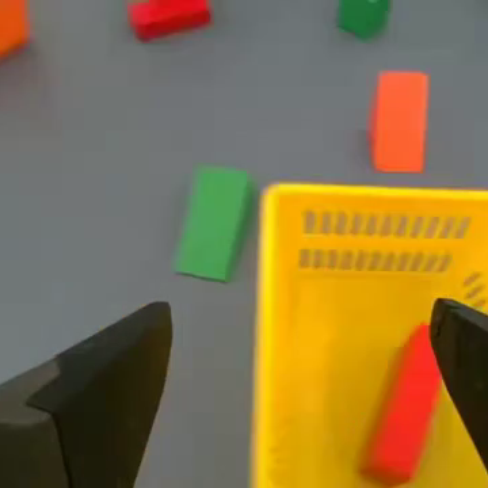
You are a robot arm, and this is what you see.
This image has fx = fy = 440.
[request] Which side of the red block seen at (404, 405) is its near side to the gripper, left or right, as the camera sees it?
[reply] left
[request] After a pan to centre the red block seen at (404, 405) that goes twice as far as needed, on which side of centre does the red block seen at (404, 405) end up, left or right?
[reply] left
